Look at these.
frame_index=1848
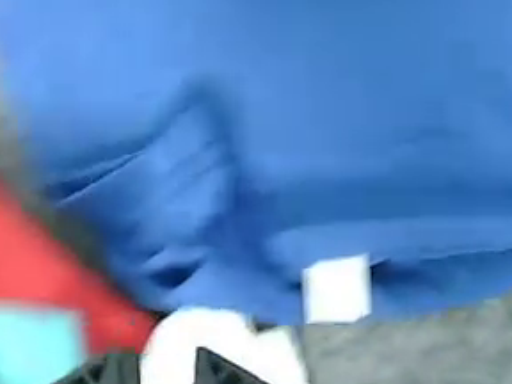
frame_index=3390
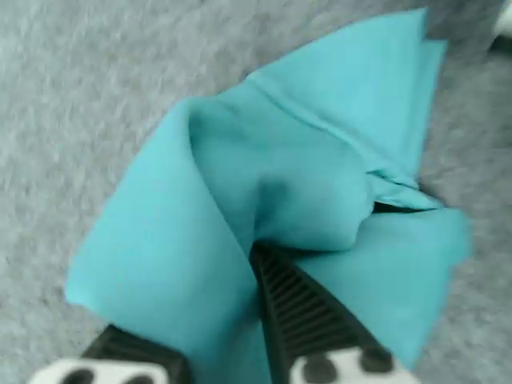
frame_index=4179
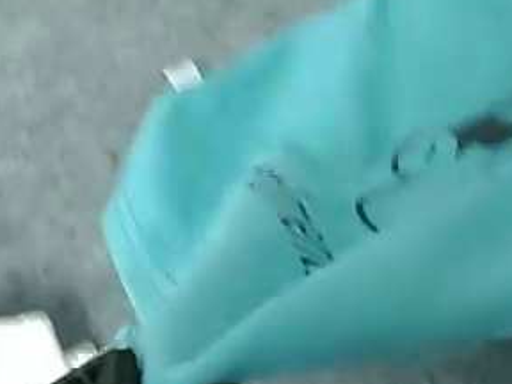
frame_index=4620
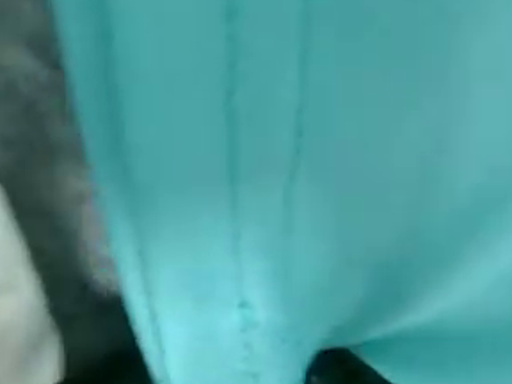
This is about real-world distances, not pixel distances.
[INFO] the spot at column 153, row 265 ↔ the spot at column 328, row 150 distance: 1.0 inches.
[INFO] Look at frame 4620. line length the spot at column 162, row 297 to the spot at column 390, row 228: 1.3 inches.
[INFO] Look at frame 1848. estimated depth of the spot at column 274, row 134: 9.8 inches.
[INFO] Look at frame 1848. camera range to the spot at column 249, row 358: 8.9 inches.
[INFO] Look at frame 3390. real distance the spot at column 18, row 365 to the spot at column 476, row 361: 10.5 inches.
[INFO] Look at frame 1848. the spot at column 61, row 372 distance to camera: 6.6 inches.
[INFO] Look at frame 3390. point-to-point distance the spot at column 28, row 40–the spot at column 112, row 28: 3.0 inches.
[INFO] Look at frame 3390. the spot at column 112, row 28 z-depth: 10.2 inches.
